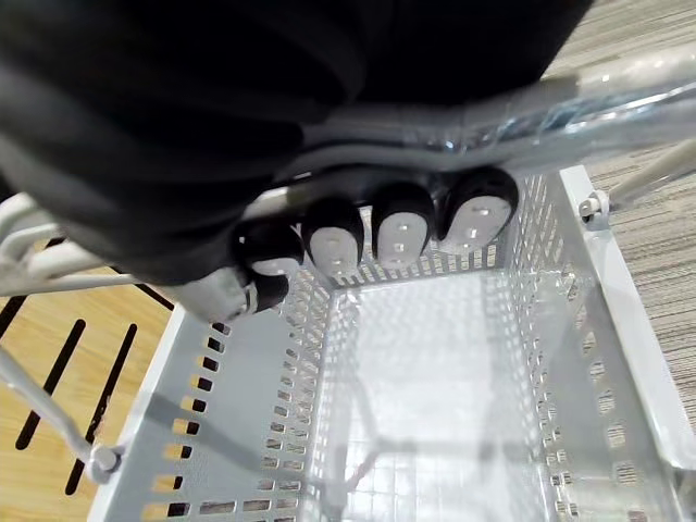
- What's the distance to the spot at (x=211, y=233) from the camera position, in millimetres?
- 71 millimetres.
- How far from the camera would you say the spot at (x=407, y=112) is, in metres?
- 0.075 metres.
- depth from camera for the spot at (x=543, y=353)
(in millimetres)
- 233 millimetres.
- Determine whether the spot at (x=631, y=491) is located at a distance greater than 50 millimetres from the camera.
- Yes.
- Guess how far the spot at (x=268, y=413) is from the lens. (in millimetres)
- 305 millimetres.
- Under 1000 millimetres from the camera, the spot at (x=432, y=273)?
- Yes.
